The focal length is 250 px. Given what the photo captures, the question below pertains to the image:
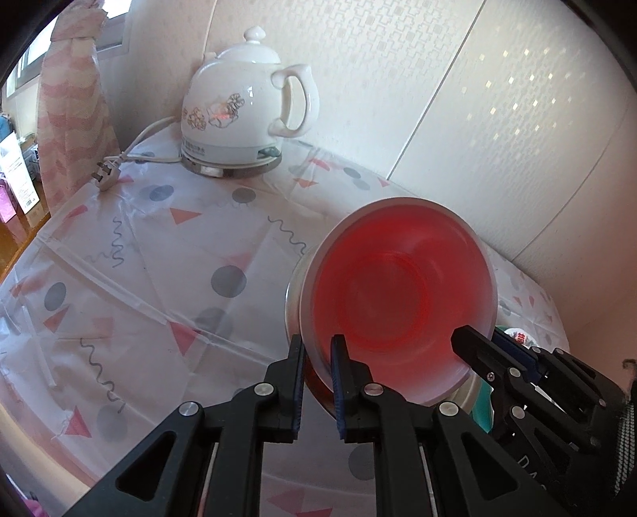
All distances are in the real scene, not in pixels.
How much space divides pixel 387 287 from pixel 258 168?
0.232 m

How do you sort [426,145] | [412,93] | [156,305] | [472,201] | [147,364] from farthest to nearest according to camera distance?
[472,201], [426,145], [412,93], [156,305], [147,364]

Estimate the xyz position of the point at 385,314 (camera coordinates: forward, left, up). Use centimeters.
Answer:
(15.8, -4.6, -2.5)

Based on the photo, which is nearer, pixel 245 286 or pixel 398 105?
pixel 245 286

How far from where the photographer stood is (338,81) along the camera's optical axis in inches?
11.34

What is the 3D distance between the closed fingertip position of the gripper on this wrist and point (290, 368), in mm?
43

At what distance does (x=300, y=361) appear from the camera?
0.313 ft

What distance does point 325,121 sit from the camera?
34.7 centimetres

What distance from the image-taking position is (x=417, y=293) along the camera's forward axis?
0.161 m

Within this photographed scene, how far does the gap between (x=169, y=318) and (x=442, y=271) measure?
0.643 feet

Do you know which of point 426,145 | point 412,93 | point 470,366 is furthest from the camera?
point 426,145

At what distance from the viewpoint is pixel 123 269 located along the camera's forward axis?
16.3cm

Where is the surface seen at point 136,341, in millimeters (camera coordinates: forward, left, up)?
(137, 130, -47)

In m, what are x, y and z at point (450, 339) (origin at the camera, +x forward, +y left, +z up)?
(0.139, -0.087, -0.041)

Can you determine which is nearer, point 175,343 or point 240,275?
point 175,343

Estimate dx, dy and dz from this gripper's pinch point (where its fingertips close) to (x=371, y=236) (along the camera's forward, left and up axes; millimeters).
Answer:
(10, -32, 59)

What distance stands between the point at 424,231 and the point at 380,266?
0.037 m

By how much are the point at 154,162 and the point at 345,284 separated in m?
0.305

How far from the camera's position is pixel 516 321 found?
0.298 m

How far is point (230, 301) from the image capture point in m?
0.182

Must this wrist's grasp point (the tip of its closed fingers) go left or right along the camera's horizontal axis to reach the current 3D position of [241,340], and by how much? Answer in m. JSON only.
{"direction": "left", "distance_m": 0.054}

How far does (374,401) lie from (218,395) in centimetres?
11.4

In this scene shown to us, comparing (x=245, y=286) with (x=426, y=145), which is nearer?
(x=245, y=286)

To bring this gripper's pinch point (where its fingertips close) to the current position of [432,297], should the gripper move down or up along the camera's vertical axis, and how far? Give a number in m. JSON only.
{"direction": "up", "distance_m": 0.021}

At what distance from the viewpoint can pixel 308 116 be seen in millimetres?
219

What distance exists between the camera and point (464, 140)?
1.029 feet

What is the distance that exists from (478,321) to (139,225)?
294 millimetres
